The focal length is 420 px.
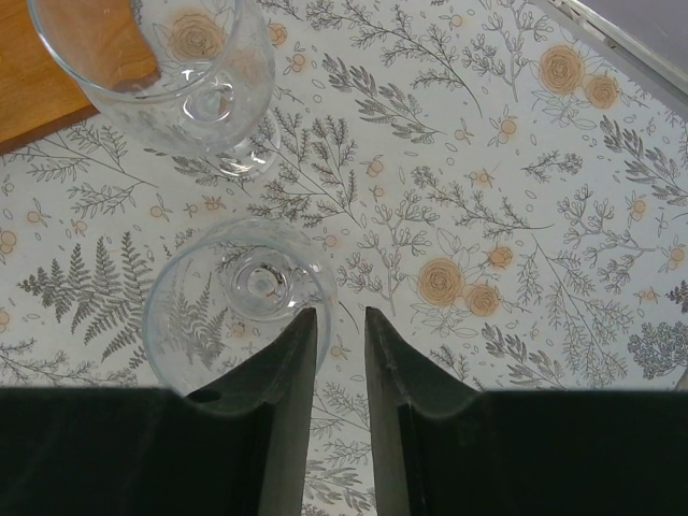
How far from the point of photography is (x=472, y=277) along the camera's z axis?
0.35 metres

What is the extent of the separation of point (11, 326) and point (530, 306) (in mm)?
413

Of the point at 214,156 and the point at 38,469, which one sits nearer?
the point at 38,469

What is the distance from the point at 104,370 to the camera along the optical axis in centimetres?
32.5

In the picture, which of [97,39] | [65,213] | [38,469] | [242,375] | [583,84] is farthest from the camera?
[583,84]

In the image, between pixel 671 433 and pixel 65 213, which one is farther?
pixel 65 213

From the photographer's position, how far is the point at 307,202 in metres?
0.33

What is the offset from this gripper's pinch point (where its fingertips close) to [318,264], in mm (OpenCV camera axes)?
(-19, -17, 187)

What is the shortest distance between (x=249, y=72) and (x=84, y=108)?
119 millimetres

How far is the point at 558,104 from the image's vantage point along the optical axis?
0.35m

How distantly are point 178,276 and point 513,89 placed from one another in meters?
0.31

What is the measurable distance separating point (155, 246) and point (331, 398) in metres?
0.18

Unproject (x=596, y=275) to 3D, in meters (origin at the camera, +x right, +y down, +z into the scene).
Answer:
(0.219, 0.011, 0.365)

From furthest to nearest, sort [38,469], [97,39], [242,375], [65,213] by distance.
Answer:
[65,213], [97,39], [242,375], [38,469]

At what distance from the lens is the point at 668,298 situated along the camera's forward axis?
1.229 feet

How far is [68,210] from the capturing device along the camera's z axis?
31.2 centimetres

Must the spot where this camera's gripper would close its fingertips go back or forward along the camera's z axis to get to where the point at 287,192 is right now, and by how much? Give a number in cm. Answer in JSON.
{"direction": "forward", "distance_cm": 18.0}

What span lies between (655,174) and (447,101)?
196 mm

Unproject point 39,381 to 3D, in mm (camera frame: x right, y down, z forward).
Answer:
(-234, 91, 320)

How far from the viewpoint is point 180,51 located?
0.31 m

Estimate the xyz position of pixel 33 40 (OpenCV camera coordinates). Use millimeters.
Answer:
(-210, -150, 282)

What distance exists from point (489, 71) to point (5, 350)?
17.12 inches

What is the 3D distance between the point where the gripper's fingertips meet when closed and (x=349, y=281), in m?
0.19

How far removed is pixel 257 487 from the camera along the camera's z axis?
0.06m

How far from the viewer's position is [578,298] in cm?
36.4

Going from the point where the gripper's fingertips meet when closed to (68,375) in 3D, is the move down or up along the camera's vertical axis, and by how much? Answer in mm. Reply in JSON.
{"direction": "down", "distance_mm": 68}

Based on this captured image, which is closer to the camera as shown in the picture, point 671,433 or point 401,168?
point 671,433
